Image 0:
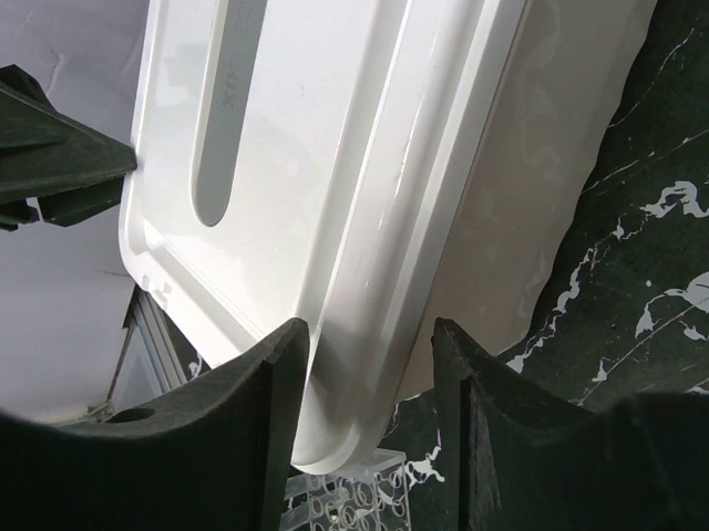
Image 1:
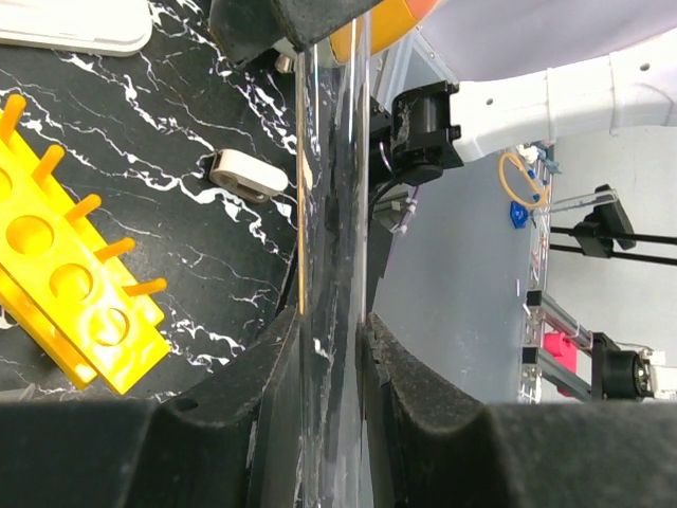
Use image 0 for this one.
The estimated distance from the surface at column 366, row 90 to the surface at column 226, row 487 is 10.1 centimetres.
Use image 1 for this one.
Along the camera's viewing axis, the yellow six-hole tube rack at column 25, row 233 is 23.9 centimetres out.
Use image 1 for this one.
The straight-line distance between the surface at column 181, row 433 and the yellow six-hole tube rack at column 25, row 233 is 25.5 centimetres.
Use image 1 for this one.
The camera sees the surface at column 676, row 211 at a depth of 217.8 centimetres.
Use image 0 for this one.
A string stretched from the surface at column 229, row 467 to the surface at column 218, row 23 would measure 17.5 centimetres.
